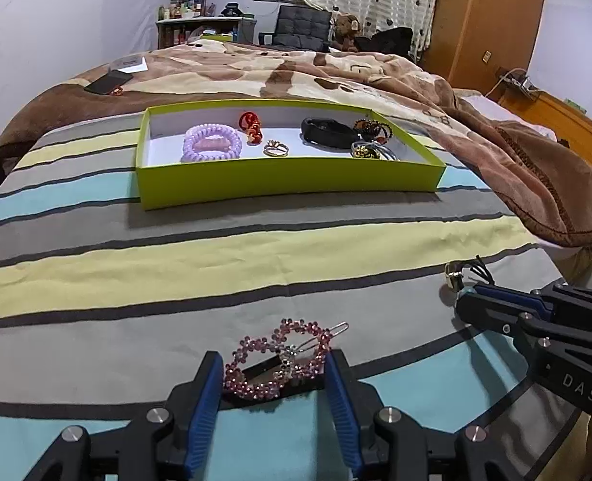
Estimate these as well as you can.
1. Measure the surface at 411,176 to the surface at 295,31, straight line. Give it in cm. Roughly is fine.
around 248 cm
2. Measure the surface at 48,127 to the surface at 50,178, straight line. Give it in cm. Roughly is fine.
around 46 cm
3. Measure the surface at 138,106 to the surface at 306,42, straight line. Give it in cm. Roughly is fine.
around 209 cm
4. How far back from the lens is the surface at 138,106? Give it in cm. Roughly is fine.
around 52 cm
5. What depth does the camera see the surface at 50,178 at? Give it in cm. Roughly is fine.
around 21 cm
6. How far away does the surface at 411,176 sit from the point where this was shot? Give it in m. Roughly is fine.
around 0.26 m
